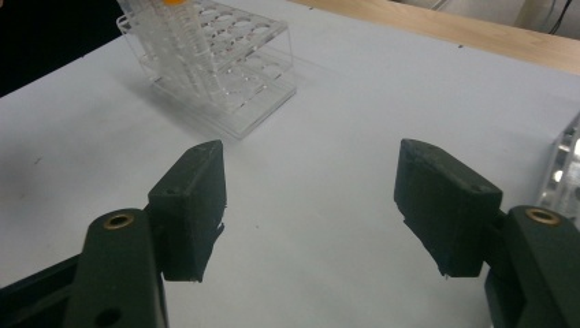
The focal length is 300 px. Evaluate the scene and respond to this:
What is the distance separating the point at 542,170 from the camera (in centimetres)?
21.3

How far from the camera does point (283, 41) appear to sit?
362mm

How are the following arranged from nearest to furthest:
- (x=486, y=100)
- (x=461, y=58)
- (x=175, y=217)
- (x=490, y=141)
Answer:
1. (x=175, y=217)
2. (x=490, y=141)
3. (x=486, y=100)
4. (x=461, y=58)

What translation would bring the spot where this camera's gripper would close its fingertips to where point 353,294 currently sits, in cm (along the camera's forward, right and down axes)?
(6.5, 2.9, 7.2)

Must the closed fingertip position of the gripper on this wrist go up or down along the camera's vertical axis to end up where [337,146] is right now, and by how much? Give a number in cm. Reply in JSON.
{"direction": "up", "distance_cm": 2.1}

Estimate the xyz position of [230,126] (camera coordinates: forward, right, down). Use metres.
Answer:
(0.280, -0.055, -0.035)

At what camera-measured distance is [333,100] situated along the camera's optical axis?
0.941ft

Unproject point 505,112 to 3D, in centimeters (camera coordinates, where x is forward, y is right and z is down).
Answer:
(25.0, 18.3, -4.3)

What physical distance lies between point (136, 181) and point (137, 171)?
0.010 metres

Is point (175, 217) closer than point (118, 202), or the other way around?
point (175, 217)

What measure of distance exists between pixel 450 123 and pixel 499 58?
11.2 cm

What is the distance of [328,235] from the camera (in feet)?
0.664

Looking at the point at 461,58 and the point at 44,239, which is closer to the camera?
the point at 44,239

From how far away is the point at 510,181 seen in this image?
0.211m

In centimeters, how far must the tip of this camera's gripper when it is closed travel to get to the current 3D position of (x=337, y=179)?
12.1

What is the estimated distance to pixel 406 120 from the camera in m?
0.259

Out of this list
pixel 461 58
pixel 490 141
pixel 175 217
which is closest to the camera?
pixel 175 217

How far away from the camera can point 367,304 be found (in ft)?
0.569

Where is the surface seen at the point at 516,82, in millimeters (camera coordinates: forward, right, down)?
(271, 208, -75)

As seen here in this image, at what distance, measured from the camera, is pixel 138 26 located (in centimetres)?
26.7

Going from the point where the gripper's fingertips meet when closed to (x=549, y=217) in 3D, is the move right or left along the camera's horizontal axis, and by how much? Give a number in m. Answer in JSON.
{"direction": "right", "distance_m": 0.049}

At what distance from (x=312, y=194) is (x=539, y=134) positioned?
7.30 inches

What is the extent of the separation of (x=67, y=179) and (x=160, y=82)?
5.48 inches

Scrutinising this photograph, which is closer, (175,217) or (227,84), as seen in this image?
(175,217)

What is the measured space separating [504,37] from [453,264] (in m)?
0.387

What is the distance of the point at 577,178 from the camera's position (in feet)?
0.520

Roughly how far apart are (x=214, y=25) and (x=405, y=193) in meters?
0.235
